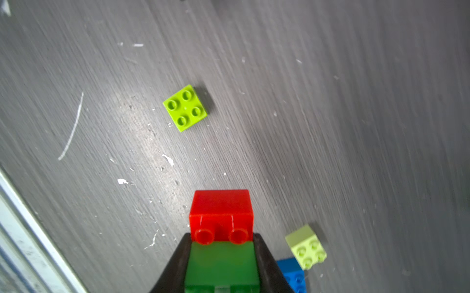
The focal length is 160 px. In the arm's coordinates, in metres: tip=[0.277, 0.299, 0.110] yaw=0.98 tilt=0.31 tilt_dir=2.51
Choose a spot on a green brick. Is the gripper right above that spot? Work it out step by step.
Green brick: pixel (186, 111)
Where the gripper would land: (227, 181)
Error right in the image ≈ -0.040 m
Error up in the image ≈ 0.072 m
Image right, in the arm's axes = (cos(yaw), sin(yaw)) = (cos(0.98), sin(0.98)) = (0.557, 0.830)
Image up, in the arm's axes = (-sin(yaw), cos(yaw)) = (-0.830, 0.557)
Move = error right · image right + error up · image up = -0.040 · (0.557, 0.830) + 0.072 · (-0.830, 0.557) = (-0.082, 0.007) m
Goal = tip + move = (0.277, 0.299) + (-0.082, 0.007) = (0.195, 0.306) m
Distance to move = √((-0.082)² + 0.007²) = 0.082 m
Lined up (within 0.02 m)? 0.082 ≥ 0.02, so no
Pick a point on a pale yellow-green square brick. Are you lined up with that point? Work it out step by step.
Pale yellow-green square brick: pixel (302, 240)
Where the gripper would land: (227, 181)
Error right in the image ≈ 0.087 m
Error up in the image ≈ -0.061 m
Image right, in the arm's axes = (cos(yaw), sin(yaw)) = (cos(0.98), sin(0.98)) = (0.557, 0.830)
Image up, in the arm's axes = (-sin(yaw), cos(yaw)) = (-0.830, 0.557)
Move = error right · image right + error up · image up = 0.087 · (0.557, 0.830) + (-0.061) · (-0.830, 0.557) = (0.099, 0.038) m
Goal = tip + move = (0.277, 0.299) + (0.099, 0.038) = (0.376, 0.337) m
Distance to move = √(0.099² + 0.038²) = 0.106 m
Lined up (within 0.02 m)? 0.106 ≥ 0.02, so no
